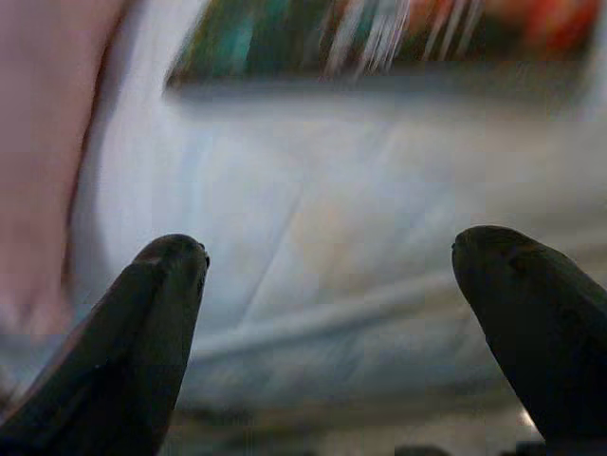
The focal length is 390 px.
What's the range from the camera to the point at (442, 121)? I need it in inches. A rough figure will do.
6 inches.

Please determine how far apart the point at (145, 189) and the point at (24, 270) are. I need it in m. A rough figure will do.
0.08 metres.

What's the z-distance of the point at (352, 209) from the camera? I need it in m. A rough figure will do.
0.18 metres.

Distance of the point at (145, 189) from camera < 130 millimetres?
No.

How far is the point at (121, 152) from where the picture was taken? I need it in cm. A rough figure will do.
26 centimetres.

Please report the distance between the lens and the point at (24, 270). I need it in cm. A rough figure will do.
21 centimetres.

